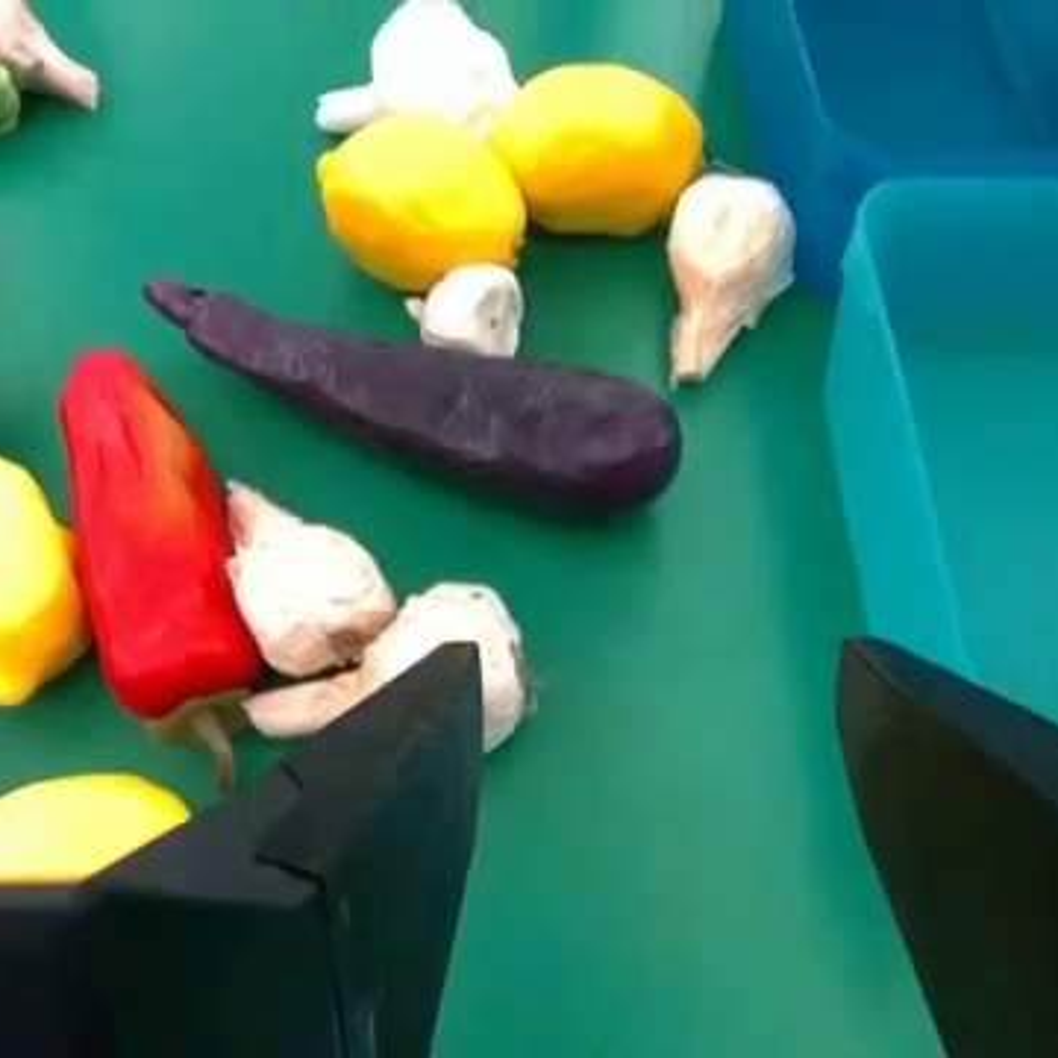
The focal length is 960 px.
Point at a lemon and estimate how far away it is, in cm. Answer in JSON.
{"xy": [421, 195], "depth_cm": 28.6}
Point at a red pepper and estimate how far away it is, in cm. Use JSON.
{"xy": [180, 656], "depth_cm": 22.6}
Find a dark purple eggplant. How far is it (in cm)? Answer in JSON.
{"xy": [556, 436], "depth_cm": 25.4}
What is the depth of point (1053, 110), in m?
0.36
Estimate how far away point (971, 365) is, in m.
0.30
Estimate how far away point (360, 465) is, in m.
0.29
